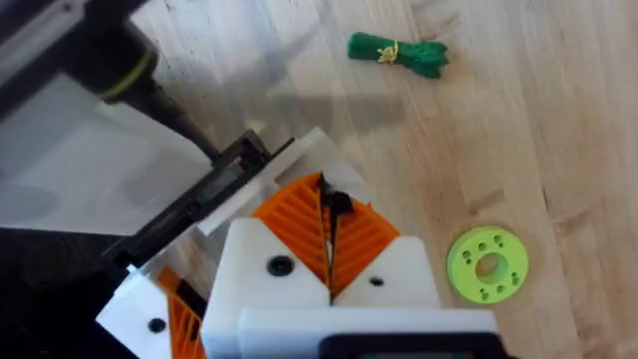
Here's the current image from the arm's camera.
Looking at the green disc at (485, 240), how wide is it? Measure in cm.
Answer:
9.2 cm
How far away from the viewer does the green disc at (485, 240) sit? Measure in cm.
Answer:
39.7 cm
